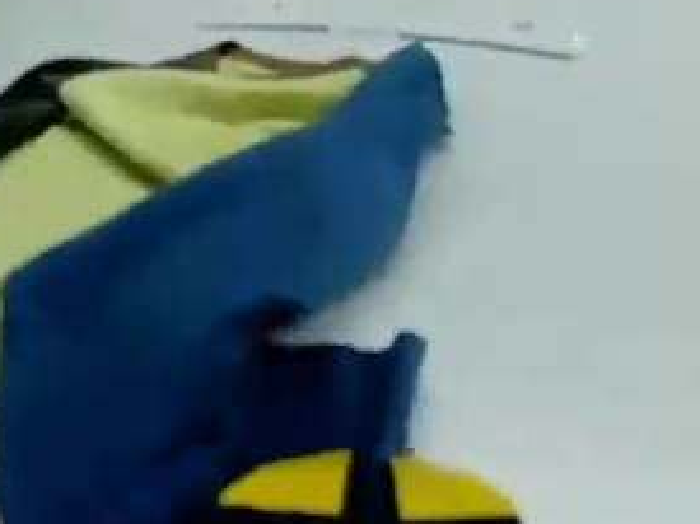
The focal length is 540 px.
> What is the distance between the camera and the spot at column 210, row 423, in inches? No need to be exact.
approx. 5 in
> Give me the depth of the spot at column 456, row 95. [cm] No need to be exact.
approx. 27 cm
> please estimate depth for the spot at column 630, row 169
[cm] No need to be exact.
approx. 21 cm
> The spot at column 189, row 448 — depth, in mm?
approx. 124 mm
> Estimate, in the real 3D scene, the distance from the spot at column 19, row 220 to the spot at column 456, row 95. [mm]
approx. 231 mm
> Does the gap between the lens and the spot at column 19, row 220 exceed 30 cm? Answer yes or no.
no
